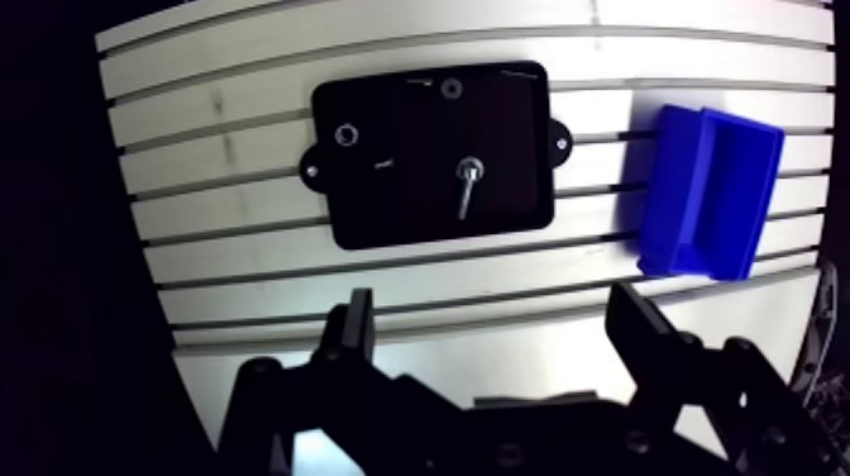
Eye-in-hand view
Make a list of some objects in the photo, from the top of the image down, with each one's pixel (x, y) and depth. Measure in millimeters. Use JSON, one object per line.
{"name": "black tray", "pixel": [387, 152], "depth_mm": 415}
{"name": "silver metal bolt", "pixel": [471, 170], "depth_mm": 414}
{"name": "blue plastic bin", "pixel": [714, 175], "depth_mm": 424}

